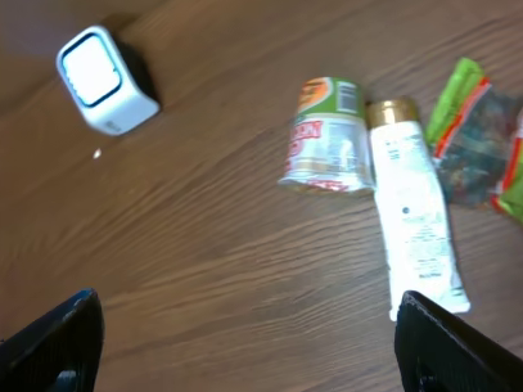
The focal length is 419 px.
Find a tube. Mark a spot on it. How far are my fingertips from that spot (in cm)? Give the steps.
Where the fingertips would meet: pixel (245, 313), depth ≈ 9.5 cm
Tube: pixel (418, 219), depth ≈ 39.1 cm
Ahead = object depth − fingertip depth = 39.1 − 9.5 = 29.6 cm
Right of the fingertips ≈ 16.1 cm
Down from the fingertips ≈ 2.2 cm
Total distance = √(ahead² + right² + down²) = √(29.6² + 16.1² + 2.2²) = 33.8 cm
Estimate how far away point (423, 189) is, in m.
0.391
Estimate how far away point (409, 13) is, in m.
0.456
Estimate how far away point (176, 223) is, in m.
0.547
